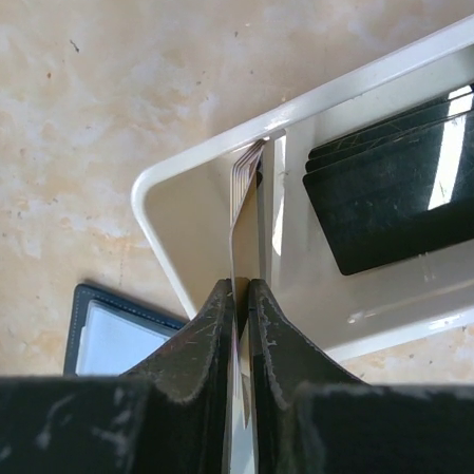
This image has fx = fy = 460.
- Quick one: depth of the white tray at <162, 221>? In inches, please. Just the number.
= 7.0
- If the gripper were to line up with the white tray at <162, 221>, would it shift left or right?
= left
